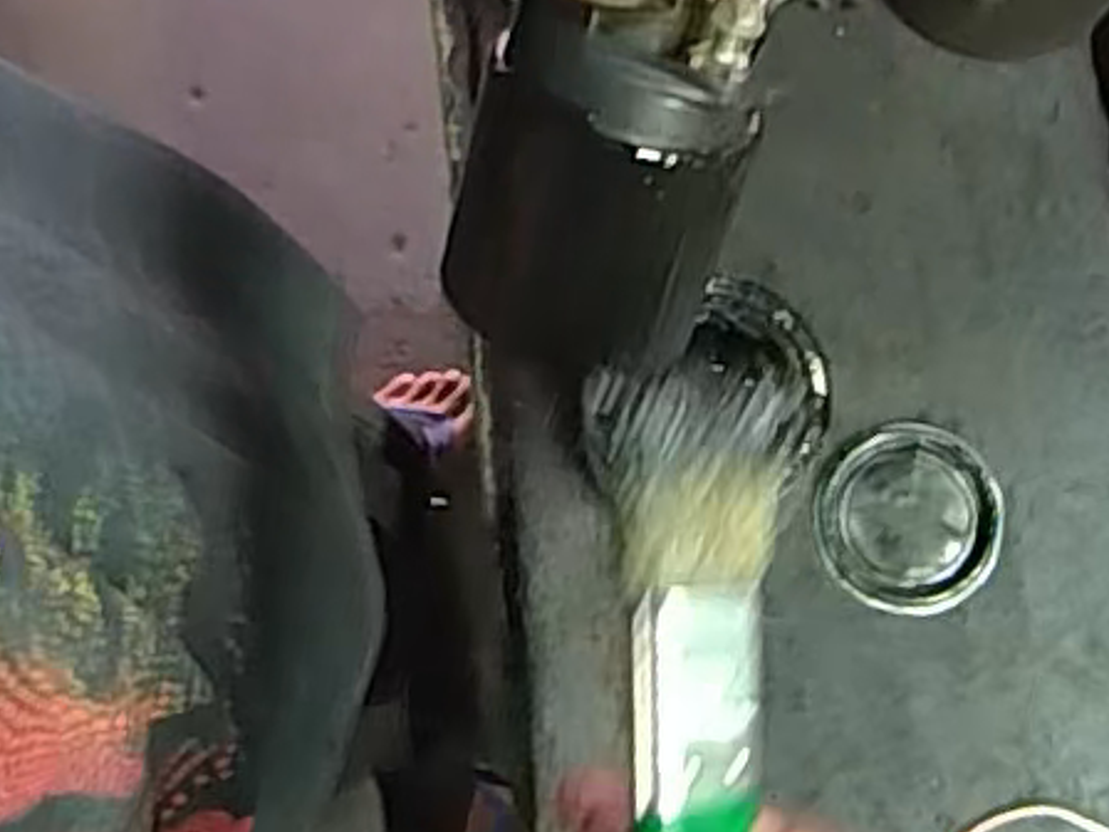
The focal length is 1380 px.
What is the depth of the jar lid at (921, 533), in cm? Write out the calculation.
Opposite edges: (909, 421), (909, 620)
Real size ≈ 8.1 cm
Size in pixels = 620 - 421 = 199 px
Distance from the camera = focal length · real size / size in pixels = 1380 · 8.1 / 199 = 56.2 cm
